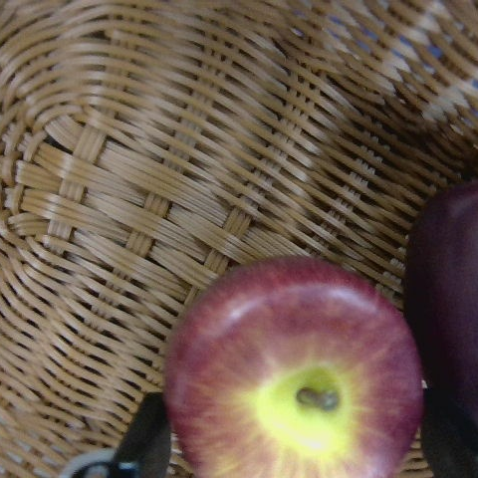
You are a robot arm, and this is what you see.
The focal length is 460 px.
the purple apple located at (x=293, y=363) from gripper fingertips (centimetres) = 4
